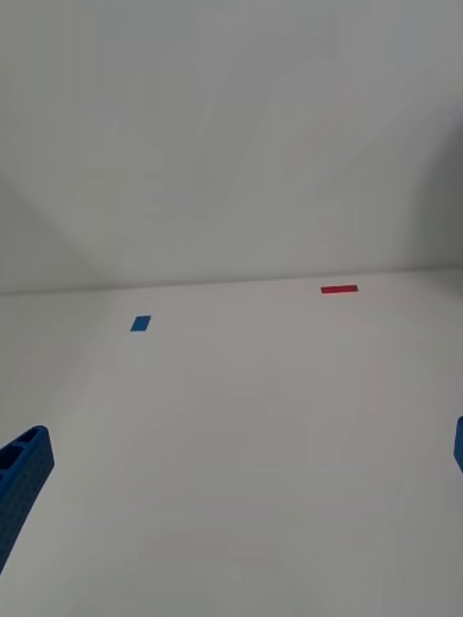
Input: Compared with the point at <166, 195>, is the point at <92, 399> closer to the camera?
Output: yes
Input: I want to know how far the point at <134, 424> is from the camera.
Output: That's 49.0 centimetres.
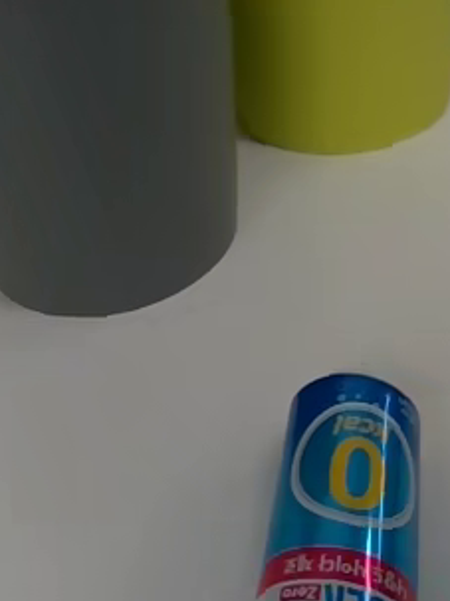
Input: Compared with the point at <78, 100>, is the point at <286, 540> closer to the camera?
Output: yes
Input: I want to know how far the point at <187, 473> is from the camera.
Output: That's 34.3 centimetres.
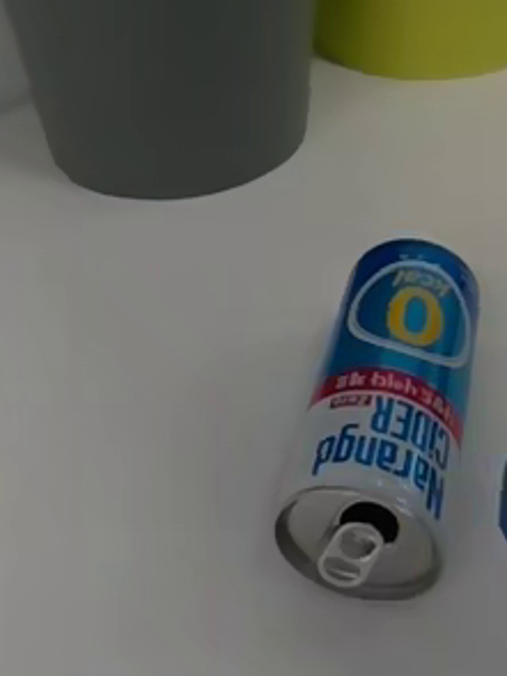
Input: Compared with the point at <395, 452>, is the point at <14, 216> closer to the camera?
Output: no
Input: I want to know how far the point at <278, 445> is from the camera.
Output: That's 34.6 centimetres.
